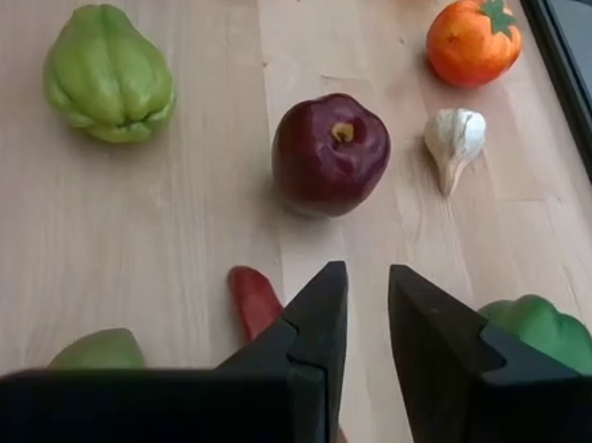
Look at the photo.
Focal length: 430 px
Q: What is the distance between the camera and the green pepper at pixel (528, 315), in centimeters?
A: It's roughly 25.3 cm from the lens.
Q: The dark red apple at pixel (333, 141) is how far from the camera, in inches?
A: I'd say 9.5 in.
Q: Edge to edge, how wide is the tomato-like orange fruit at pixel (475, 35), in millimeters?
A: Approximately 78 mm.
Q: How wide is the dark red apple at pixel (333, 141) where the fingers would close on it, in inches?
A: Looks like 2.6 in.
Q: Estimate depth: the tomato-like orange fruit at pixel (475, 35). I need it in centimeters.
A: About 35.1 cm from the camera.
